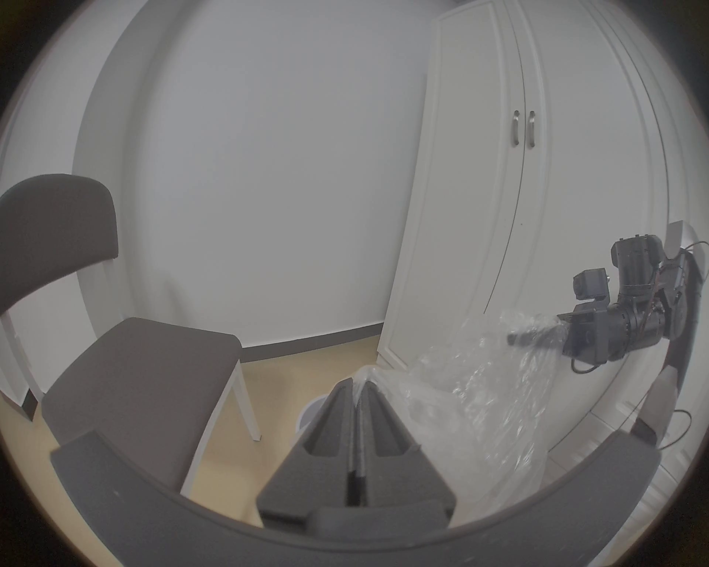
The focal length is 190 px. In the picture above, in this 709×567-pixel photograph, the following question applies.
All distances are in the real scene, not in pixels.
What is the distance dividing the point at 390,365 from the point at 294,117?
3.706ft

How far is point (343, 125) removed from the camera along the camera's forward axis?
0.646 m

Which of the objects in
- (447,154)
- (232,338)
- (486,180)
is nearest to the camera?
(232,338)

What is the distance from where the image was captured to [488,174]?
0.426 metres

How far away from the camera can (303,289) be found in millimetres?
842

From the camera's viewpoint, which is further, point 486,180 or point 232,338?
point 486,180

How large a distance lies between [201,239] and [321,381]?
76.4cm

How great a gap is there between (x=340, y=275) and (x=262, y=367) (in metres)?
0.588

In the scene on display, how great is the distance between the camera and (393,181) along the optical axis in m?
0.864

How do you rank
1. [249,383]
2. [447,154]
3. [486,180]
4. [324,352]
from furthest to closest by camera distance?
1. [324,352]
2. [249,383]
3. [447,154]
4. [486,180]

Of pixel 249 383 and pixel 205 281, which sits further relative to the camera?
pixel 249 383

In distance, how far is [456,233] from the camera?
1.788 ft

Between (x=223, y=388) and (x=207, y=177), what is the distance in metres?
0.648

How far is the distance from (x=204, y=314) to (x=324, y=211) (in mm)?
653

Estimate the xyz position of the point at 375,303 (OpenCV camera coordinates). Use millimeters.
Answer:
(122, 115, 1106)

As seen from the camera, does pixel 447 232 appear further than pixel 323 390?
No

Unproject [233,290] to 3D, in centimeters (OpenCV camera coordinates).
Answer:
(-48.3, 2.5, 67.9)

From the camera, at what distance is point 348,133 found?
26.32 inches

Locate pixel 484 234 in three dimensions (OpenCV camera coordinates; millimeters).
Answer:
(369, -140, 469)

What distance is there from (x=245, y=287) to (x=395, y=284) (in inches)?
24.51

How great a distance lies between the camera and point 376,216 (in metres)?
0.892

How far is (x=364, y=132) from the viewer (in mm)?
696

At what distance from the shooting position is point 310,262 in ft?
2.661
